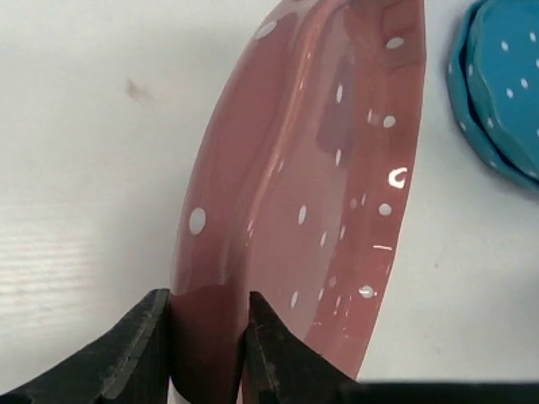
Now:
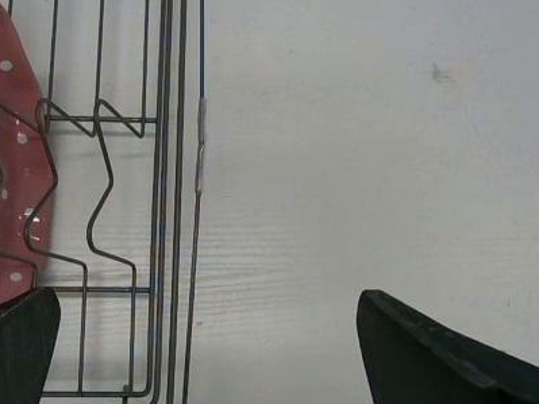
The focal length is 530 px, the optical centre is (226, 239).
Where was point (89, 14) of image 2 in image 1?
out of view
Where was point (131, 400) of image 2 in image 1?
out of view
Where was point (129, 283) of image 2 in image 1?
out of view
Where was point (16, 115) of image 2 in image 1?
out of view
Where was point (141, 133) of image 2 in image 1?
out of view
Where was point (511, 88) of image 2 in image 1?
[210, 105]
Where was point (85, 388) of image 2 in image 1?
out of view
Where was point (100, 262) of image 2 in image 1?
out of view
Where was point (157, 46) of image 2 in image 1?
out of view
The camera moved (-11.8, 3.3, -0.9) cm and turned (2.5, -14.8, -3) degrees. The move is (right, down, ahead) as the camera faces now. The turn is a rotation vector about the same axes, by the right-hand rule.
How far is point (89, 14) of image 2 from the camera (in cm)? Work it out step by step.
Same point in image 1: out of view, so can't triangulate
Depth by eye ≈ 37.0 cm
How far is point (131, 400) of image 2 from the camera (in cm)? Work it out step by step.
Same point in image 1: out of view, so can't triangulate
Depth by eye ≈ 33.1 cm
